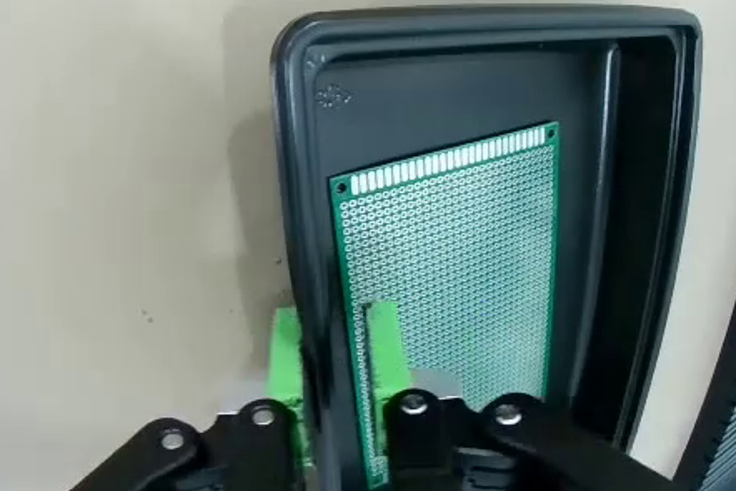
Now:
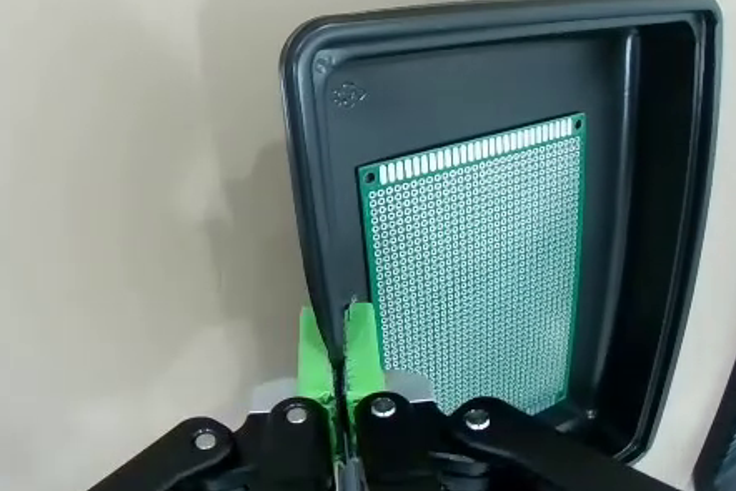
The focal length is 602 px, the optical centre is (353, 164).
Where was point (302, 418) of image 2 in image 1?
on the gripper
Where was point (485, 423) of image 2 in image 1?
on the gripper
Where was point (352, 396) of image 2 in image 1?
on the gripper
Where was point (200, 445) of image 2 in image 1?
on the gripper
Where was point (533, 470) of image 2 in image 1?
on the gripper
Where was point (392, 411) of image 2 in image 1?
on the gripper
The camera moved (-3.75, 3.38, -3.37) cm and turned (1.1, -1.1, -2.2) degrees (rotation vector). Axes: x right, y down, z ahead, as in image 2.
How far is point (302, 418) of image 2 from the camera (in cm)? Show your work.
In image 1: it moves with the camera, so can't triangulate
Estimated depth ≈ 10.2 cm
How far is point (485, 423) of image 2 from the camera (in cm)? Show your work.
In image 1: it moves with the camera, so can't triangulate
Estimated depth ≈ 9.6 cm
